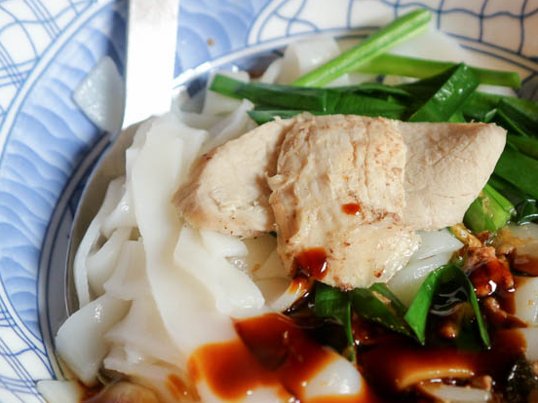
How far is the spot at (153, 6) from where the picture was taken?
It's 195 mm away.
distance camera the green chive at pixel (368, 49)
202 mm or so.
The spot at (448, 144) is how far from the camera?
178 mm.
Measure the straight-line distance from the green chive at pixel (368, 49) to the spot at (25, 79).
Just about 70 mm.
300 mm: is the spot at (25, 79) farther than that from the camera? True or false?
false
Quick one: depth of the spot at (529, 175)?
Depth: 184 mm.
